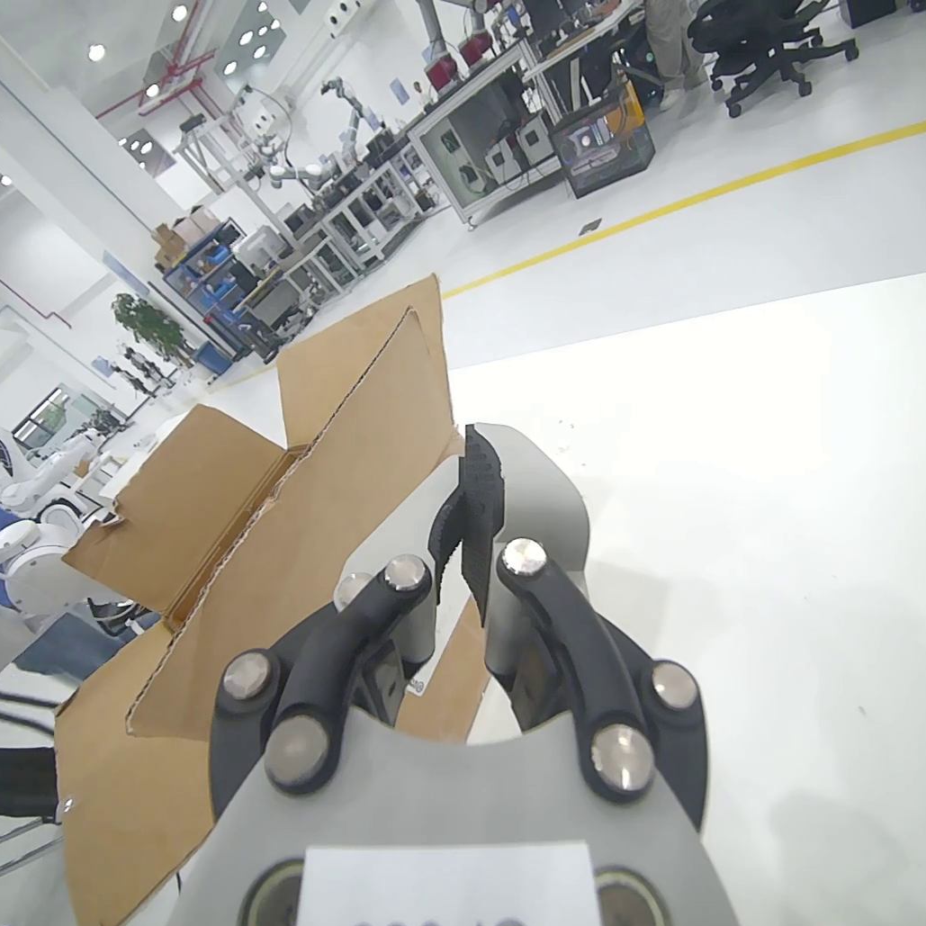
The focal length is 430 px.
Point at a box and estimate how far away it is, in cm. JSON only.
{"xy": [244, 579], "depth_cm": 18.3}
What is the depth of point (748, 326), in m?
0.434
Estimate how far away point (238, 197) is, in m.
4.553
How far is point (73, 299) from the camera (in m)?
4.883
